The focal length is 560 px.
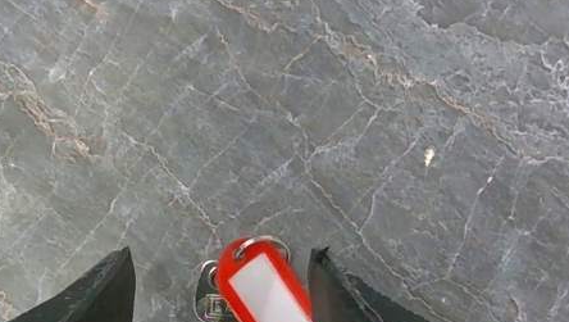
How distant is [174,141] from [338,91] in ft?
0.177

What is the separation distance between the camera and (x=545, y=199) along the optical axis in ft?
0.598

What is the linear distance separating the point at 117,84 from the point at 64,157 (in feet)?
0.092

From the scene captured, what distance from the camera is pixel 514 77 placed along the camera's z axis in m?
0.186

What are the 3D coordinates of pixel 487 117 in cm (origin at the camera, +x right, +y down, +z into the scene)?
(6.3, -1.3, 18.3)

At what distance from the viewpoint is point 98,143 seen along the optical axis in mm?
169

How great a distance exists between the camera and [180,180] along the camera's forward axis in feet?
0.559

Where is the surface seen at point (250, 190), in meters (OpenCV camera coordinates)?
(-0.011, 0.009, 0.172)

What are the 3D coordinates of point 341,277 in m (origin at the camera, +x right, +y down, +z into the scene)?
(0.012, 0.025, 0.121)

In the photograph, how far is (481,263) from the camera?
7.00 inches

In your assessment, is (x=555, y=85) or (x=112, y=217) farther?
(x=555, y=85)

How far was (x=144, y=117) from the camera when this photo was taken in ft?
0.562

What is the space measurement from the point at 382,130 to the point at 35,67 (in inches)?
4.37

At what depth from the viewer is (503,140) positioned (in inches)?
7.20

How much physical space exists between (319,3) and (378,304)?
109 mm

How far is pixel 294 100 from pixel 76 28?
2.85 inches

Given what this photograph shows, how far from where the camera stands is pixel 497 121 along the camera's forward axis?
0.183 m

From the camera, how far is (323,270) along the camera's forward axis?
0.127m

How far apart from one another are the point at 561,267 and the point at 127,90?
0.482 ft
